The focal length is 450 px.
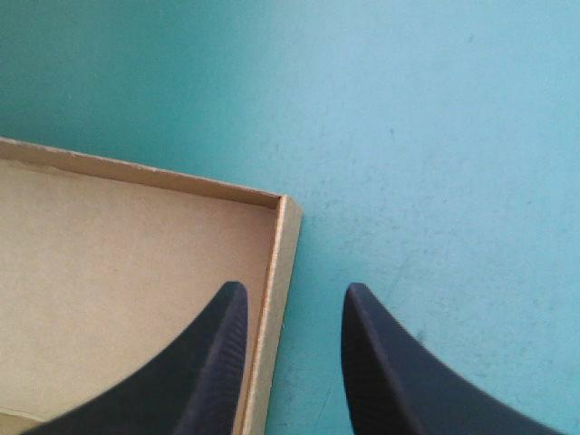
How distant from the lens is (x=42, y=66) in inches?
13.90

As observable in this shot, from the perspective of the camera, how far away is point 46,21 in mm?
355

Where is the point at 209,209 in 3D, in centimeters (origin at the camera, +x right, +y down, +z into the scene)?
(-5.9, 1.0, 33.1)

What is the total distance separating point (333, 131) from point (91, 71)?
0.633 feet

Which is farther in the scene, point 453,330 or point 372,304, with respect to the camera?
point 453,330

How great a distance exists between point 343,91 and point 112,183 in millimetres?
186

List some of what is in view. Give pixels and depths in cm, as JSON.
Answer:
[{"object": "box", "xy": [137, 271], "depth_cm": 33.1}]

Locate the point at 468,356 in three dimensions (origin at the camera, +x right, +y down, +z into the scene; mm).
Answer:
(122, 109, 306)

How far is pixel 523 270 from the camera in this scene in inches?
12.11

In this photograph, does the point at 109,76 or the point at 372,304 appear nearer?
the point at 372,304

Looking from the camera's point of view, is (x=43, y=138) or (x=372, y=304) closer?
(x=372, y=304)

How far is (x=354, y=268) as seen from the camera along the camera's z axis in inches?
12.52

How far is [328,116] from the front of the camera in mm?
329

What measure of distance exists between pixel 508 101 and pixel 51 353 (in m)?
0.373

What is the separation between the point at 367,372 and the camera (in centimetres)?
9.0

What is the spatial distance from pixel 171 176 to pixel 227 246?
0.273 feet

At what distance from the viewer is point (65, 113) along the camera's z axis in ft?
1.142

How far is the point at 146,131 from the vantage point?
1.118ft
